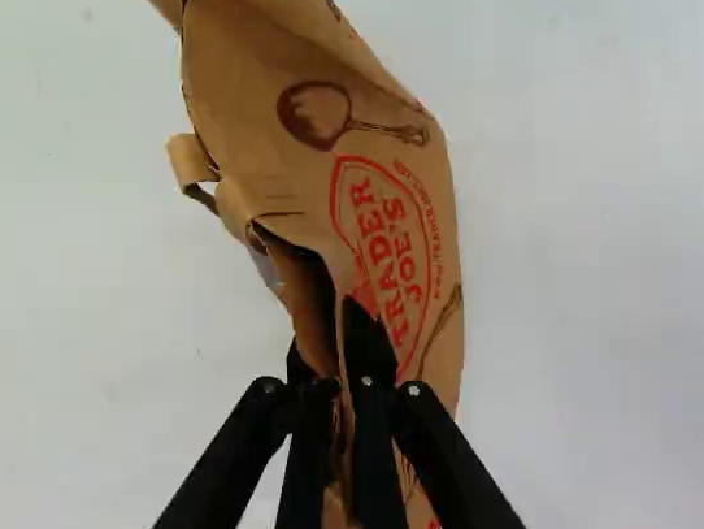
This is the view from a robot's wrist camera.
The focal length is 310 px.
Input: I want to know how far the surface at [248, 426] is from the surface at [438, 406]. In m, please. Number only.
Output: 0.071
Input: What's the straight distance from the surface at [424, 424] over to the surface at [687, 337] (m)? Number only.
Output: 0.523
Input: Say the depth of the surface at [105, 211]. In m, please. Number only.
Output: 0.447
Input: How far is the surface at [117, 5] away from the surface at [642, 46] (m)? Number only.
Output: 0.751
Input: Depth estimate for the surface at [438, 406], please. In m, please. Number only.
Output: 0.122
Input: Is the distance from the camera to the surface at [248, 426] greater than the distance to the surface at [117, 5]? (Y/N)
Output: N
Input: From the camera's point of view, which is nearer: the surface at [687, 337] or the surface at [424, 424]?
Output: surface at [424, 424]
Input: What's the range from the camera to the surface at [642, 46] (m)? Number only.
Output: 0.413
